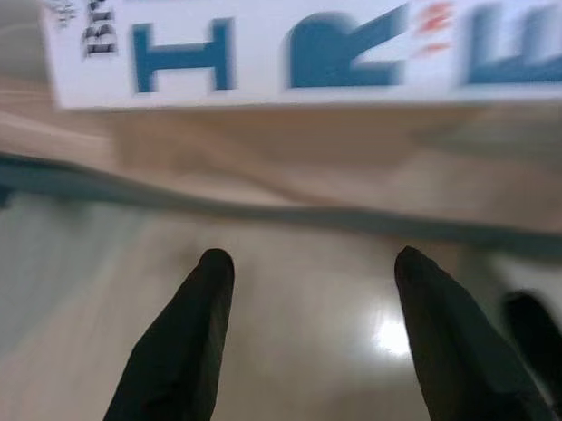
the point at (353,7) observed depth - 120 mm.
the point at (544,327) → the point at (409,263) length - 501 mm.
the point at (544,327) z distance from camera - 469 mm.
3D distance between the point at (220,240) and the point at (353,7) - 459 mm.
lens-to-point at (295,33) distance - 126 mm.
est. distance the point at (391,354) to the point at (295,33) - 470 mm.
